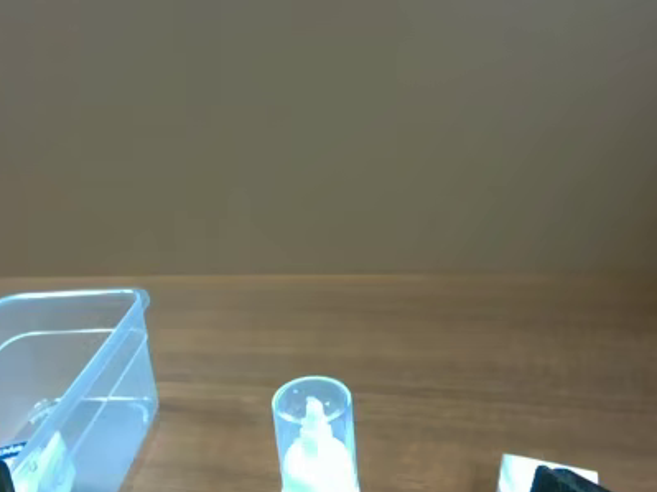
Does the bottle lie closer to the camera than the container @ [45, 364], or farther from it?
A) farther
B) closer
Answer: B
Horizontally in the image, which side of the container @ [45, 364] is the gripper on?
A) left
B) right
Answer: B
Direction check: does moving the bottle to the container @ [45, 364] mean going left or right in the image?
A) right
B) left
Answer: B
